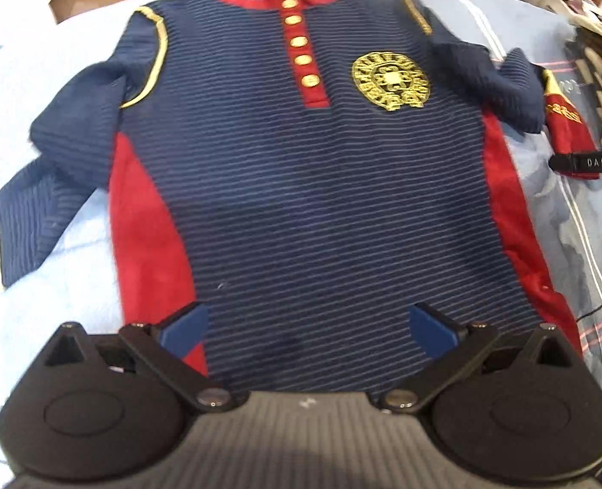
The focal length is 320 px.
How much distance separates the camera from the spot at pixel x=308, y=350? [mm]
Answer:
215 millimetres
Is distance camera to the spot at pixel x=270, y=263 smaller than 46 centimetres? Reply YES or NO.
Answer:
YES
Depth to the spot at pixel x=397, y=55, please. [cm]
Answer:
28.0 centimetres
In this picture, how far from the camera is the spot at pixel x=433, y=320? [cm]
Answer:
11.1 centimetres
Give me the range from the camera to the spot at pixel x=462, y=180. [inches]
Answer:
9.9 inches
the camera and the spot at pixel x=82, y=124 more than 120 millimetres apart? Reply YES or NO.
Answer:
YES
